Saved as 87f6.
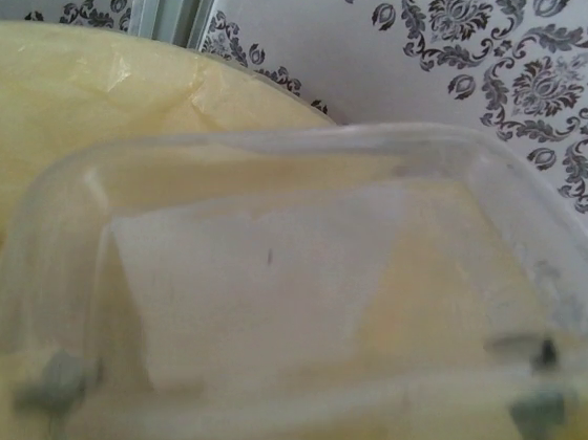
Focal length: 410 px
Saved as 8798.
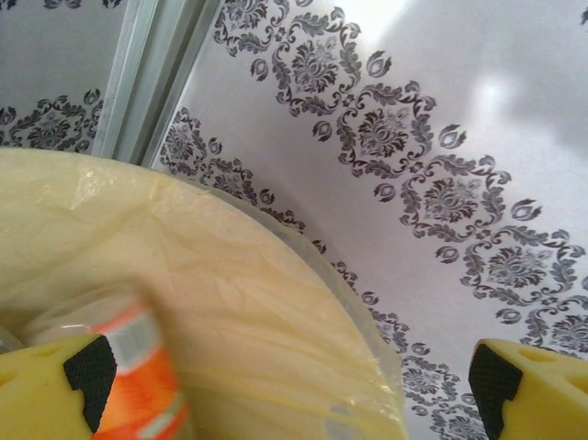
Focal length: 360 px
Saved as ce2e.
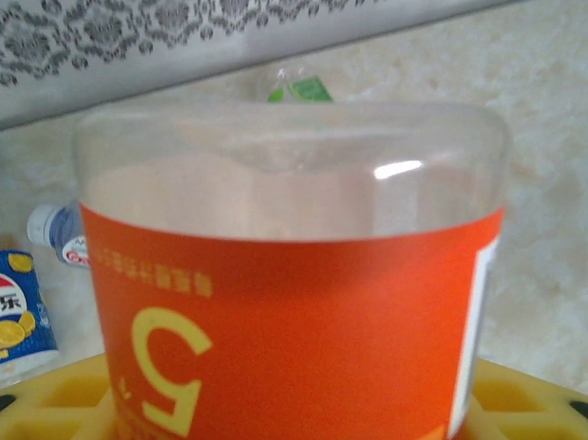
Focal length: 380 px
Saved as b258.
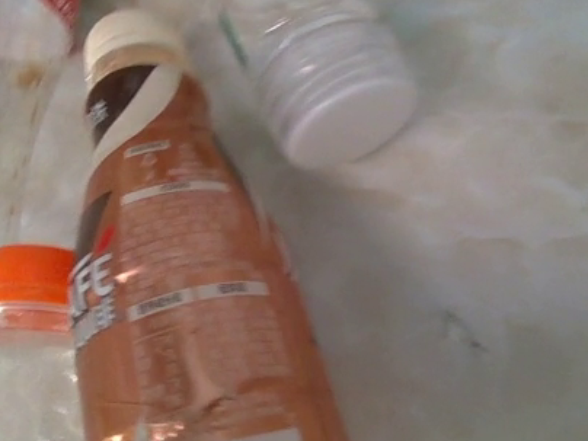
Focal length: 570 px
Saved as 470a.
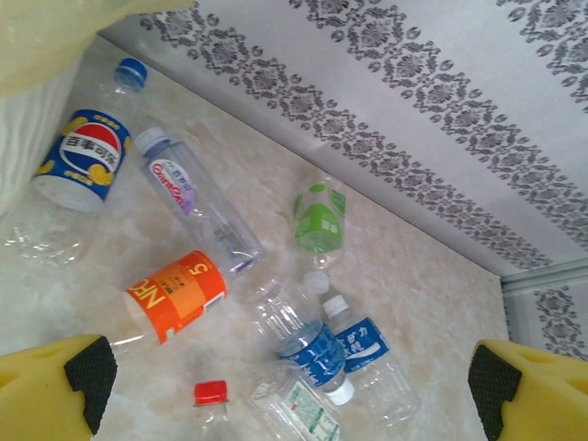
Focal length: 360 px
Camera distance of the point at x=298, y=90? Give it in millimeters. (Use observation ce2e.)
335 mm
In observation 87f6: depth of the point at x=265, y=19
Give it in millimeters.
275 mm
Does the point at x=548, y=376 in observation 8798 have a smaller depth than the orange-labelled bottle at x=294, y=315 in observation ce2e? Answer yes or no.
No
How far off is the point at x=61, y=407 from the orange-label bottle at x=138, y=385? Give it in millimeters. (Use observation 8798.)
139 mm
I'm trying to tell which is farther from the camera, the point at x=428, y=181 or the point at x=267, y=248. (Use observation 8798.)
The point at x=428, y=181
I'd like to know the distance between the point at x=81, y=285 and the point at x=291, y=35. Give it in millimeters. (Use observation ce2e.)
332 mm
